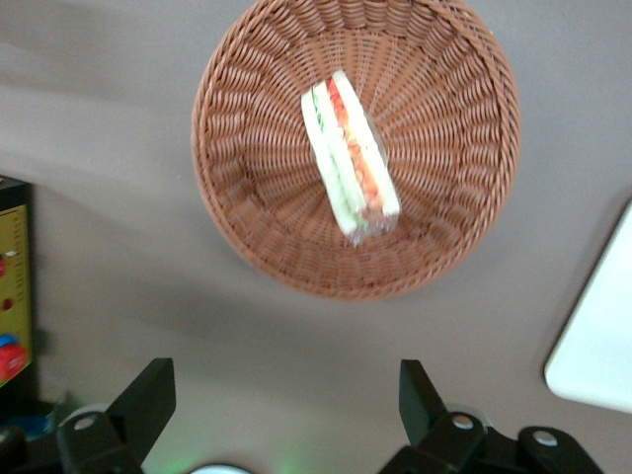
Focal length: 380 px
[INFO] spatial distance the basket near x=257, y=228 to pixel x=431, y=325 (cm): 23.6
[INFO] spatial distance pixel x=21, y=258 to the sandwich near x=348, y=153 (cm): 41.3
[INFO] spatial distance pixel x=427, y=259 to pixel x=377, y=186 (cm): 12.7
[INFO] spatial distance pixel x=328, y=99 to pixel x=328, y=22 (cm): 7.2
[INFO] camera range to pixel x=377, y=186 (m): 0.292
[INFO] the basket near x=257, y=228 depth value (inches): 15.8
